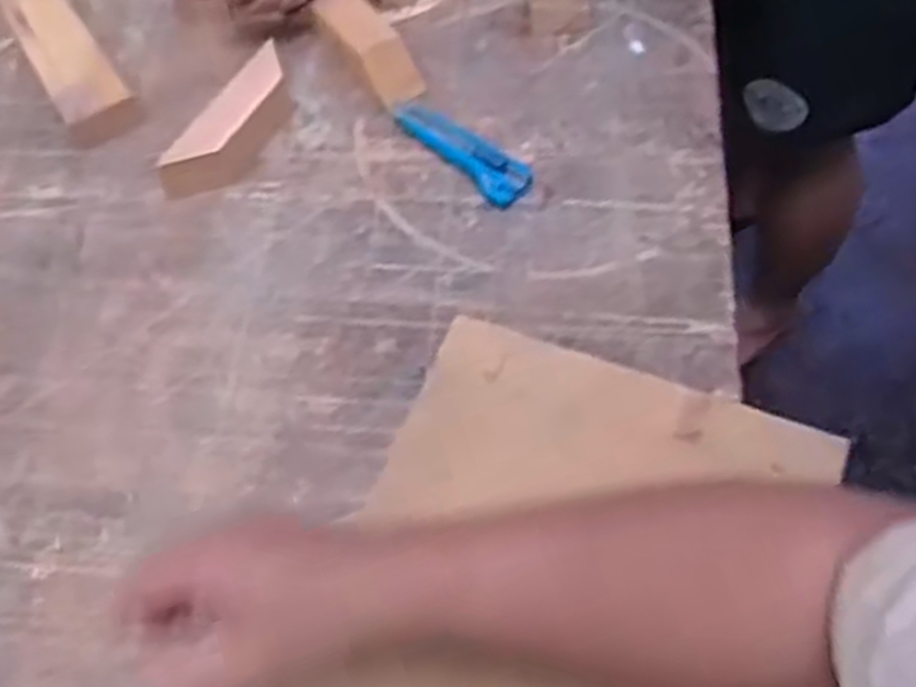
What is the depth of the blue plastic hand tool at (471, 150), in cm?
80.8
